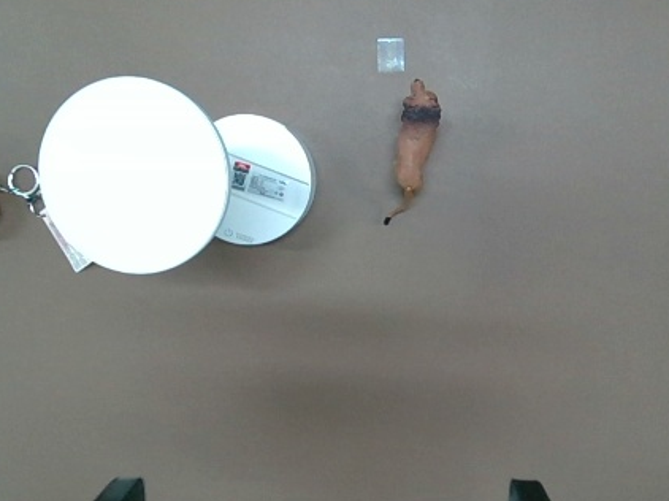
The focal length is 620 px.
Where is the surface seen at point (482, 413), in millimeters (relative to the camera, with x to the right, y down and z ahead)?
(147, 161, 599)

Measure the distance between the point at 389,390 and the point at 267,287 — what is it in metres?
0.157

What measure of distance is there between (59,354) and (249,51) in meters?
0.354

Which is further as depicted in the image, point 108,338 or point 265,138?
point 108,338

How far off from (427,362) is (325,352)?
0.100 meters

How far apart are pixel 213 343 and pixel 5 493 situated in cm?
28.0

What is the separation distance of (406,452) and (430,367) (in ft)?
0.303

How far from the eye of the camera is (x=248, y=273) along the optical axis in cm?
60.2

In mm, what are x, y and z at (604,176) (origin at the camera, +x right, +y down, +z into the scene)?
(253, -69, 562)

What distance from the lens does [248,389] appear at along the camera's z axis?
0.616 metres

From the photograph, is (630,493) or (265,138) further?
(630,493)

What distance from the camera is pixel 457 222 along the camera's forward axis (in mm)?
579

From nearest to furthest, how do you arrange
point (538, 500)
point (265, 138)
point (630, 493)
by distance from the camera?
point (538, 500) → point (265, 138) → point (630, 493)

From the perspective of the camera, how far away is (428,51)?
0.562 m

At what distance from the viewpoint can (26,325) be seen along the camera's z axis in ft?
2.060

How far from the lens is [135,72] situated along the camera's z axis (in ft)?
1.926

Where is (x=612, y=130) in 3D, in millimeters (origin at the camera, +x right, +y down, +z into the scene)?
(258, -111, 556)

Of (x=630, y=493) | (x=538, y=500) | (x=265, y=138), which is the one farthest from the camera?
(x=630, y=493)

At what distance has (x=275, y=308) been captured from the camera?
60.4 centimetres

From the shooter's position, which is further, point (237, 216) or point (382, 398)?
point (382, 398)

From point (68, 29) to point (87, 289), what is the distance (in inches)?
9.71

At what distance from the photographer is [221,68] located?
0.580 metres

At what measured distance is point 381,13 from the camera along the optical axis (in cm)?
56.2
